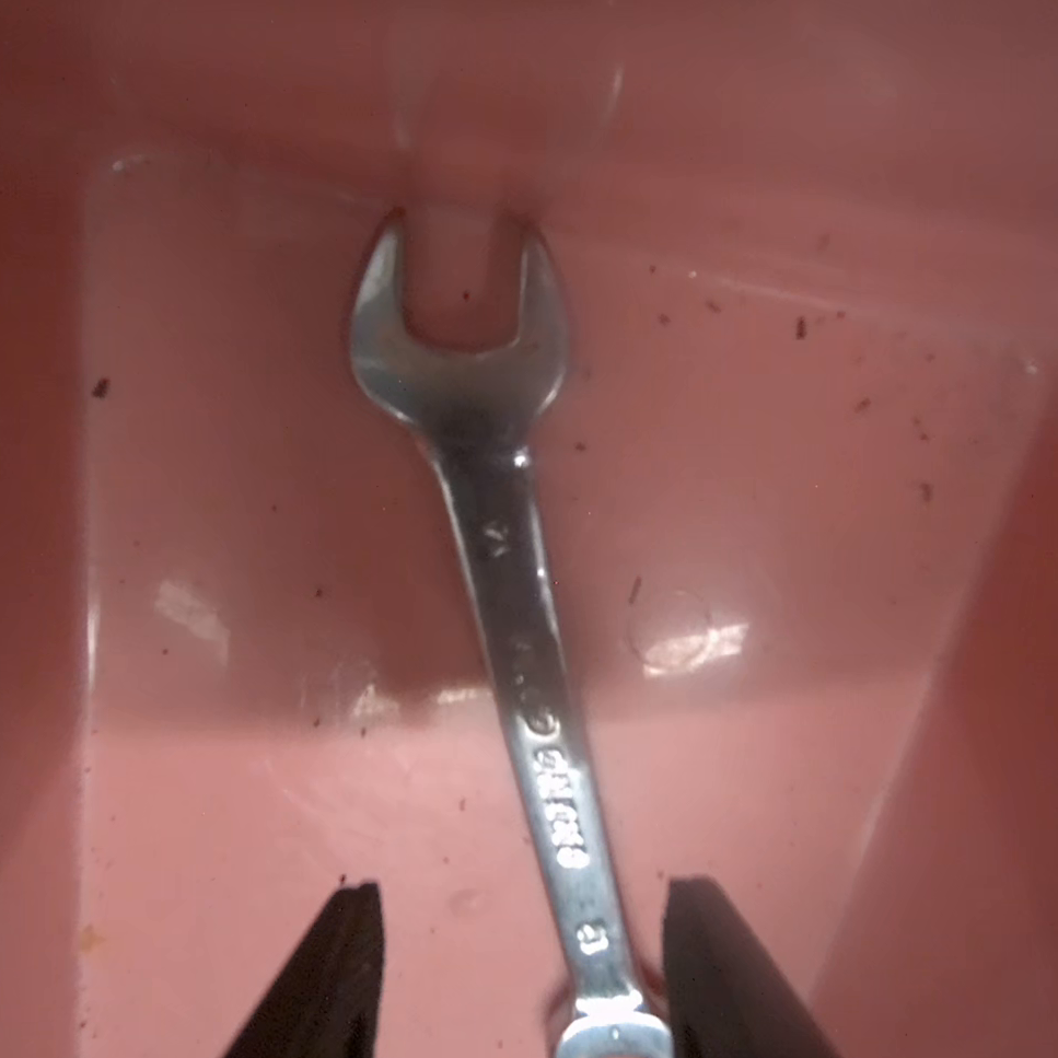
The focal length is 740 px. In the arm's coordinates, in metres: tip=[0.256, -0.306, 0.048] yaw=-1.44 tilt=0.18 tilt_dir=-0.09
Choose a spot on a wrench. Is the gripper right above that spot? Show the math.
Wrench: pixel (518, 608)
Where the gripper would land: (529, 749)
Offset right in the picture ≈ -0.002 m
Offset up in the picture ≈ 0.023 m
Picture right, in the arm's axes = (cos(yaw), sin(yaw)) = (cos(-1.44), sin(-1.44)) = (0.130, -0.991)
Picture up, in the arm's axes = (-sin(yaw), cos(yaw)) = (0.991, 0.130)
Move = offset right × picture right + offset up × picture up = -0.002 × (0.130, -0.991) + 0.023 × (0.991, 0.130) = (0.023, 0.005) m
Goal = tip + move = (0.256, -0.306) + (0.023, 0.005) = (0.279, -0.301) m
Length of the move = √(0.023² + 0.005²) = 0.024 m
Lined up (within 0.02 m)? 0.024 ≥ 0.02, so no
